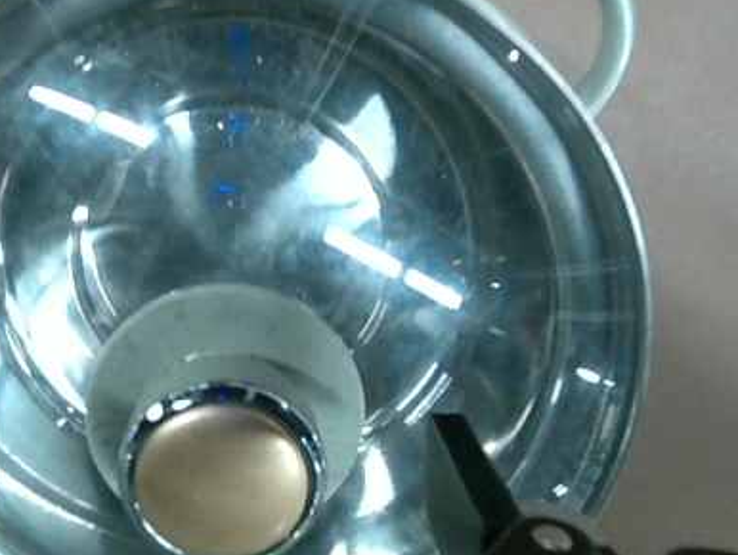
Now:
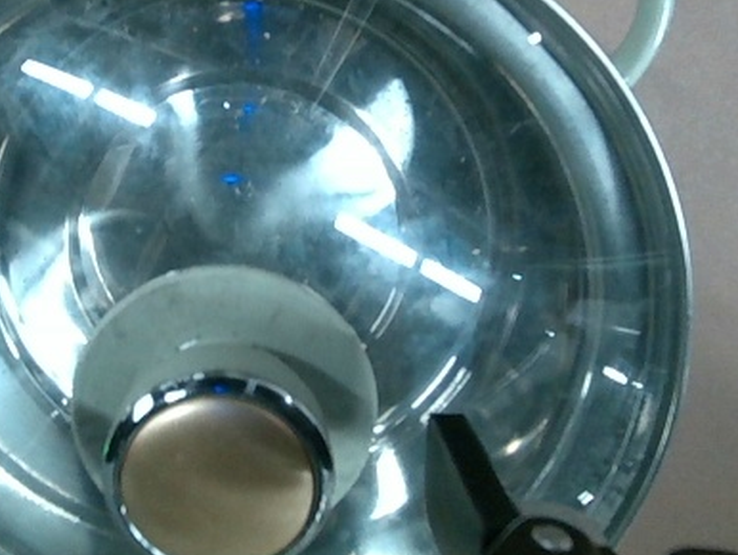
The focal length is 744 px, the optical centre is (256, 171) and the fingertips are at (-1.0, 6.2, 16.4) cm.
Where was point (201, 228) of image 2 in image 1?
[198, 242]
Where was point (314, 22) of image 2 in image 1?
[303, 47]
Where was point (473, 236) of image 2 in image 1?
[454, 247]
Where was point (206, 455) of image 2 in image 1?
[211, 457]
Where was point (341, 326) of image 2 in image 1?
[331, 337]
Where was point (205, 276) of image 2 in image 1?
[207, 293]
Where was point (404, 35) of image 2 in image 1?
[387, 60]
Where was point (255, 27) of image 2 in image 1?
[247, 52]
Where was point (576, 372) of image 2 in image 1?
[548, 376]
